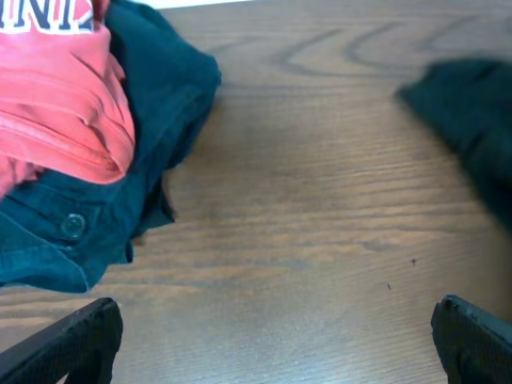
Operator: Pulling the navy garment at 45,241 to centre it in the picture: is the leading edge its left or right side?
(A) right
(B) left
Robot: (A) right
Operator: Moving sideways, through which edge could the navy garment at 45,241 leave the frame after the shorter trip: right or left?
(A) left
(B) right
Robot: (A) left
